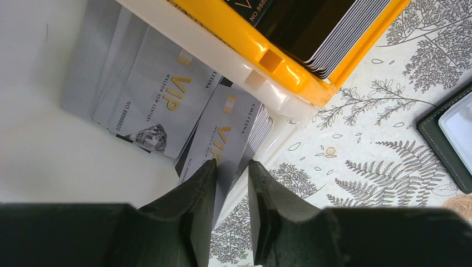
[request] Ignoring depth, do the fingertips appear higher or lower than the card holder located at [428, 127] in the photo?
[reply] Lower
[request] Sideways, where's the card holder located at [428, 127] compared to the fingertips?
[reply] Right: 6.2 inches
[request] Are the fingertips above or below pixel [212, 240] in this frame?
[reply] Above
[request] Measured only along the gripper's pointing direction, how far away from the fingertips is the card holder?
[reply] 1.8 inches
